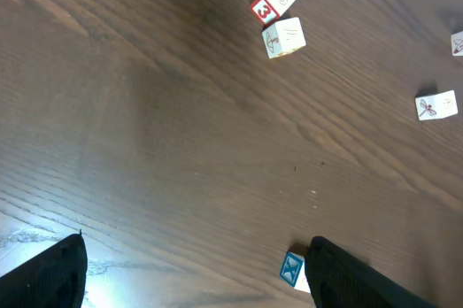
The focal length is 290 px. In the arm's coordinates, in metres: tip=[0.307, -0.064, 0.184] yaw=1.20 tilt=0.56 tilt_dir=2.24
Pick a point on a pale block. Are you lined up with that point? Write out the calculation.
Pale block: pixel (435, 105)
Spot straight below the gripper: (136, 187)
Error right in the image ~ 0.358 m
Error up in the image ~ 0.094 m
Image right, in the arm's axes = (cos(yaw), sin(yaw)) = (cos(1.20), sin(1.20)) = (0.362, 0.932)
Image up, in the arm's axes = (-sin(yaw), cos(yaw)) = (-0.932, 0.362)
Move = error right * image right + error up * image up = 0.358 * (0.362, 0.932) + 0.094 * (-0.932, 0.362) = (0.042, 0.368) m
Target = tip + move = (0.307, -0.064) + (0.042, 0.368) = (0.349, 0.304) m
Distance to move = sqrt(0.042**2 + 0.368**2) = 0.370 m
Lined up (within 0.02 m)? 0.370 >= 0.02, so no
